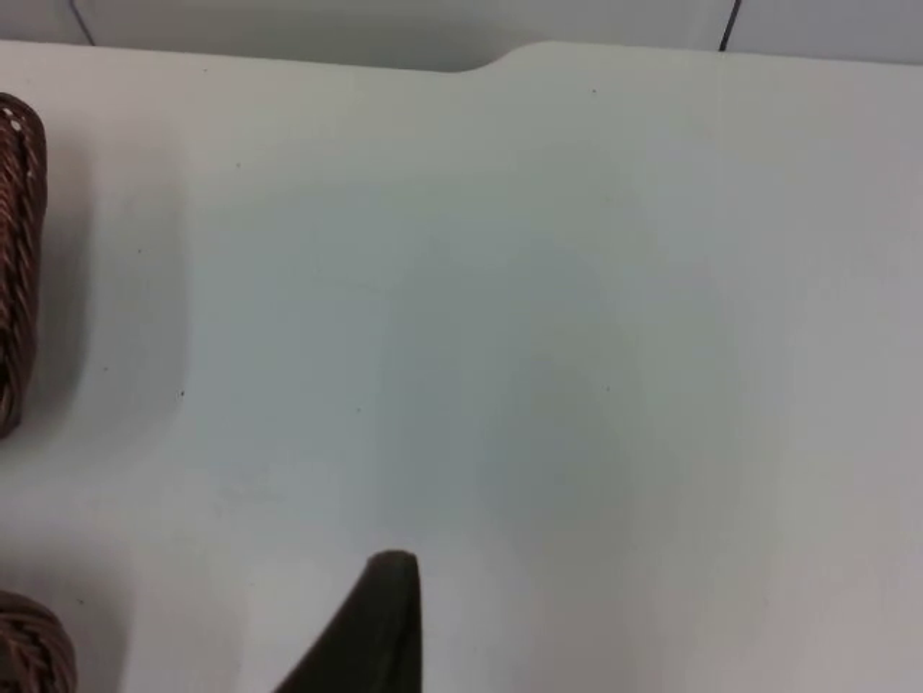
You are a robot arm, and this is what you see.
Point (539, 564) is 0 inches above the table.
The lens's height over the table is 16 inches.
